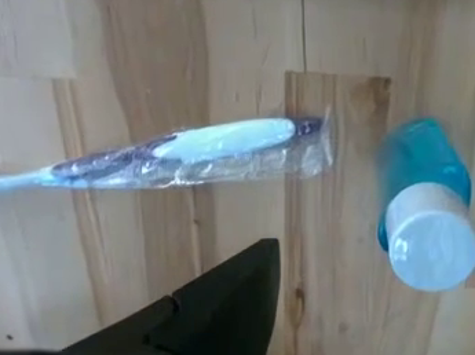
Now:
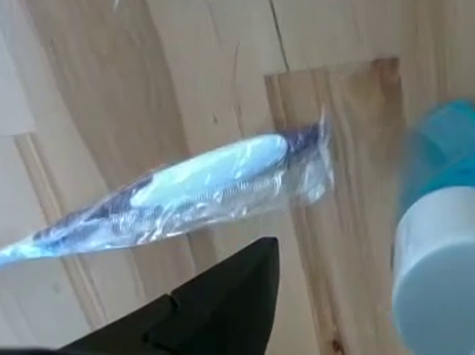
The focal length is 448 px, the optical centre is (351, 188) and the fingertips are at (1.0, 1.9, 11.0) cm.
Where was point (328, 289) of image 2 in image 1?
[301, 247]
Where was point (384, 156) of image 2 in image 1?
[365, 150]
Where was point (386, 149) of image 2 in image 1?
[368, 145]
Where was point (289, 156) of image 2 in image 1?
[295, 138]
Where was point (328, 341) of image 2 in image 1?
[292, 289]
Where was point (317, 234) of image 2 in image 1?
[302, 201]
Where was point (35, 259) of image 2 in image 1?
[49, 187]
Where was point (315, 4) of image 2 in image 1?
[337, 27]
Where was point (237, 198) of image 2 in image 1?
[248, 164]
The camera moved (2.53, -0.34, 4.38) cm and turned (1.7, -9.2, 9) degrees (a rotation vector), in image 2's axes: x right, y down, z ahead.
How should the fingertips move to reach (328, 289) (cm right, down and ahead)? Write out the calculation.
Match in image 1: (301, 247)
Lens distortion: small
With the camera's turn undone = (301, 247) rotated by (-1.7, 9.2, -9) degrees = (384, 262)
Shift in x = 384 − 328 = 56 px
Pixels from centre = 384 − 351 = 33 px
Depth = (focal length × move right − pixels from centre × move ahead) ÷ shift = (448 × 2.53 − 33 × 4.38) ÷ 56 = (1133.44 − 144.54) ÷ 56 = 988.9 ÷ 56 = 17.7 cm
Right of the camera = (x − centre x) × depth ÷ focal length = (328 − 351) × 17.7 ÷ 448 = -0.9 cm
Down from the camera = (y − centre y) × depth ÷ focal length = (289 − 188) × 17.7 ÷ 448 = 4.0 cm
From the fingertips = (right, down, depth) − fingertips = (-0.9, 4.0, 17.7) − (1.0, 1.9, 11.0) = (-1.9, 2.1, 6.7) cm
Is that point where the fingertips would close? no
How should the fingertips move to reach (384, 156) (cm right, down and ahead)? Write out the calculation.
Match in image 1: (365, 150)
Lens distortion: small
With the camera's turn undone = (365, 150) rotated by (-1.7, 9.2, -9) degrees = (432, 155)
Shift in x = 432 − 384 = 48 px
Pixels from centre = 432 − 351 = 81 px
Depth = (focal length × move right − pixels from centre × move ahead) ÷ shift = (448 × 2.53 − 81 × 4.38) ÷ 48 = (1133.44 − 354.78) ÷ 48 = 778.66 ÷ 48 = 16.2 cm
Right of the camera = (x − centre x) × depth ÷ focal length = (384 − 351) × 16.2 ÷ 448 = 1.2 cm
Down from the camera = (y − centre y) × depth ÷ focal length = (156 − 188) × 16.2 ÷ 448 = -1.2 cm
From the fingertips = (right, down, depth) − fingertips = (1.2, -1.2, 16.2) − (1.0, 1.9, 11.0) = (0.2, -3.1, 5.2) cm
Is that point where the fingertips would close? no
